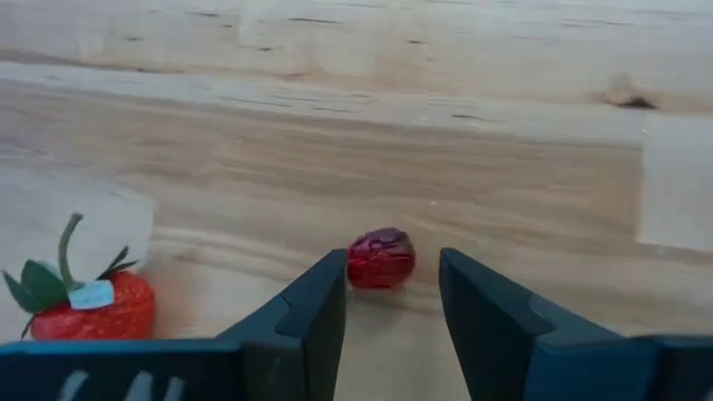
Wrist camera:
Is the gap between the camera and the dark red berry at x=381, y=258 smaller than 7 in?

Yes

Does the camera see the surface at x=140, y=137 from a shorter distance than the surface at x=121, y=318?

No

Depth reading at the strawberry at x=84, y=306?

About 4.1 in

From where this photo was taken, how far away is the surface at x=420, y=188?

About 5.0 in

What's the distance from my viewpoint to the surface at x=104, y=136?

About 5.6 in

